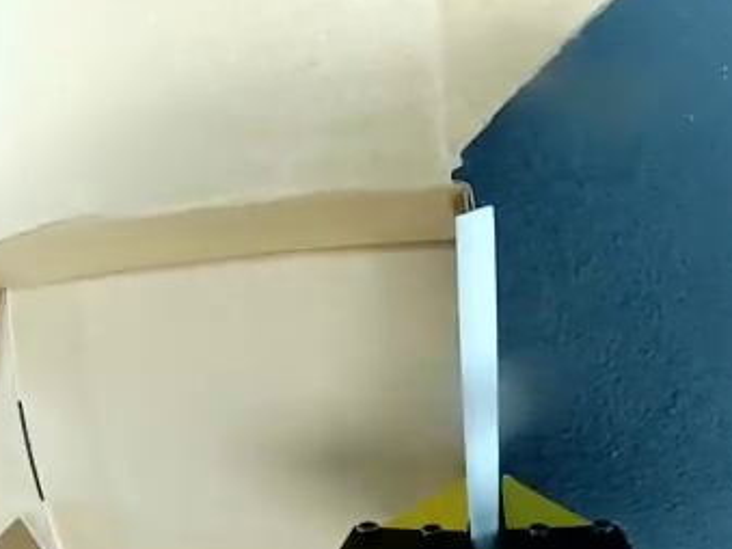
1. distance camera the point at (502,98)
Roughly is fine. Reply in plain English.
Looking through the camera, the point at (502,98) is about 11cm away.
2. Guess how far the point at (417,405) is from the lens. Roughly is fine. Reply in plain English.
Looking through the camera, the point at (417,405) is about 10cm away.
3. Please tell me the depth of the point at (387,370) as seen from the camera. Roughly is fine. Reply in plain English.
The camera is separated from the point at (387,370) by 11cm.
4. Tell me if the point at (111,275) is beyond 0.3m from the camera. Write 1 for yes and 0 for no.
0
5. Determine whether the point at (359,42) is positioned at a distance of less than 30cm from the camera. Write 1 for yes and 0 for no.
1
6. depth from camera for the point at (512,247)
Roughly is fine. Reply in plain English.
The z-distance from the camera to the point at (512,247) is 10cm.
